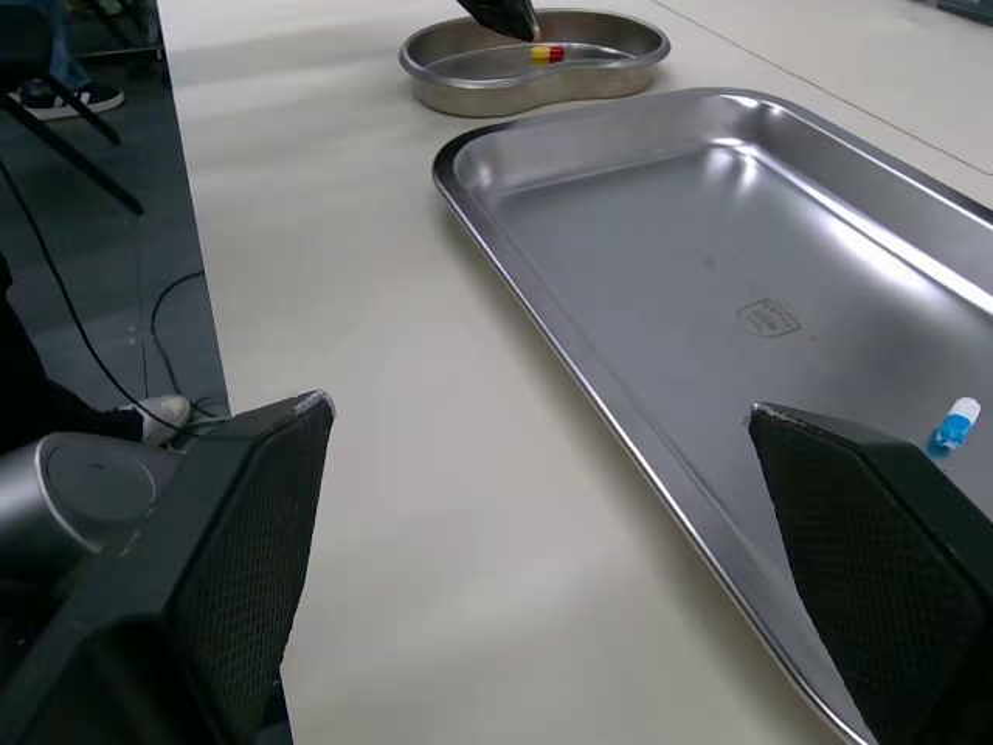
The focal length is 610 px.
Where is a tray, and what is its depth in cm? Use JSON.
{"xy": [498, 84], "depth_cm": 35.0}
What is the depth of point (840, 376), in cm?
22.1
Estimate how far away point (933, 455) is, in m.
0.196
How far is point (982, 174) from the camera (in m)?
0.323
